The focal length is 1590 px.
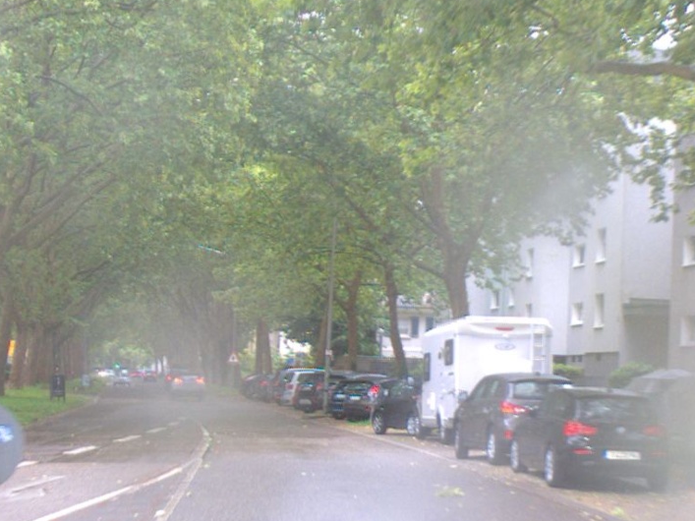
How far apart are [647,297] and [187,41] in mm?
32277

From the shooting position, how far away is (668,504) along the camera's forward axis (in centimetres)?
1879

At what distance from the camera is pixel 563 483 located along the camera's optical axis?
22.6 m

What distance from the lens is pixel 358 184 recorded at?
175 feet

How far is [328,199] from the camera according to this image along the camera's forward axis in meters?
62.0

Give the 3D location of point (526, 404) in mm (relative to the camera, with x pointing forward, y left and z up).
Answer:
(27699, -3150, -2417)

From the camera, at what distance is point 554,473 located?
23.3 m

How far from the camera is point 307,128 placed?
2039 inches

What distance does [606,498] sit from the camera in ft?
63.2

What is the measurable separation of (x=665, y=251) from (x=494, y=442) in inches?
1581

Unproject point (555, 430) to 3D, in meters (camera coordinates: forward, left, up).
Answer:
(22.64, -3.00, -2.33)

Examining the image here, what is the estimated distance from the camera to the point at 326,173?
174 feet

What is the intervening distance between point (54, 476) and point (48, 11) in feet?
59.3

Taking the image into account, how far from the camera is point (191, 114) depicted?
4217cm

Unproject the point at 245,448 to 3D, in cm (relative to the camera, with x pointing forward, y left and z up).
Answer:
(2962, 190, -335)

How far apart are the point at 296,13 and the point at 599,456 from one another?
23.7 feet
